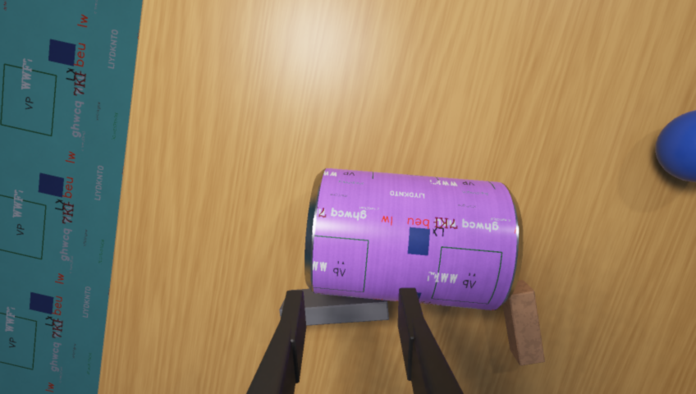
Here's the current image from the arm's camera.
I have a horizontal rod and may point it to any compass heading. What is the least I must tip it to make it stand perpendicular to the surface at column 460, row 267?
approx. 84 degrees
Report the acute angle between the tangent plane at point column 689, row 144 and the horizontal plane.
approx. 52 degrees
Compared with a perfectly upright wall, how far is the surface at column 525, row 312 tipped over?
approx. 90 degrees
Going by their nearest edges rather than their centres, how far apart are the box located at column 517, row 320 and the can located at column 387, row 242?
approx. 18 mm
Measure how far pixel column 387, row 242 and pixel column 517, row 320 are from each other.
approx. 122 mm
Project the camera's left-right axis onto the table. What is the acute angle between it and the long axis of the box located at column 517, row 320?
approx. 78 degrees
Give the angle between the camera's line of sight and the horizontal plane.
approx. 80 degrees
